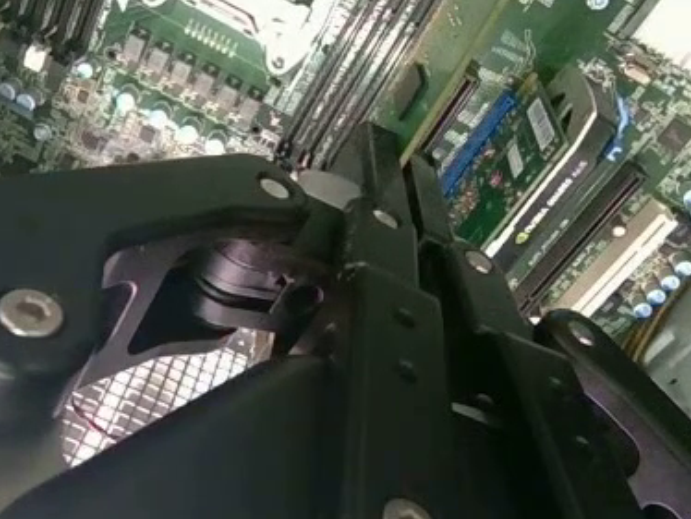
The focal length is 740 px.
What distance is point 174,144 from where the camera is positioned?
31.6 cm

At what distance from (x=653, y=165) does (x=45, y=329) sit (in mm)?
282

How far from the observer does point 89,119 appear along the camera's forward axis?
313 mm

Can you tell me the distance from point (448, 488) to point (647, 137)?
25.9 centimetres

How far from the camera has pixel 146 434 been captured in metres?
0.074

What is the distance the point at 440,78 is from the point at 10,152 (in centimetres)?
19.5

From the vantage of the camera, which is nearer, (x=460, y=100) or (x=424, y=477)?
(x=424, y=477)

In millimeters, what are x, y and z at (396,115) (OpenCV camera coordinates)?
(21, -59, 297)

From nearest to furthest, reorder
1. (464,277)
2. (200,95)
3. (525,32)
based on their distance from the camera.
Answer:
(464,277) < (525,32) < (200,95)

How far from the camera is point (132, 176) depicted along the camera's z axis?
10.2 centimetres

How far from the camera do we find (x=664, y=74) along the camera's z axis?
0.280 meters

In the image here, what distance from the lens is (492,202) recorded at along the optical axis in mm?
256

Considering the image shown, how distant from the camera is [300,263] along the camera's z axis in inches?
4.63

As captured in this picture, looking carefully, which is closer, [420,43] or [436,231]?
[436,231]

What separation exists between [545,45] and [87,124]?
0.638 feet

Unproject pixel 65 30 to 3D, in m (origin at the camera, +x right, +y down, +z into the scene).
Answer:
(-0.113, -0.092, 0.287)

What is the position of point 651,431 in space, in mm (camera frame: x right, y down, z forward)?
(45, 25, 109)

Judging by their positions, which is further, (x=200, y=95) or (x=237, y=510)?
(x=200, y=95)

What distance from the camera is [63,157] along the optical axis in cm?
32.5

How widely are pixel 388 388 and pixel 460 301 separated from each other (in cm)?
4.0

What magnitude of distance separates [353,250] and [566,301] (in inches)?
9.68

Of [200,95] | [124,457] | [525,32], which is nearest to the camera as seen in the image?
[124,457]

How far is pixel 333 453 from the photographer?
7.5 centimetres
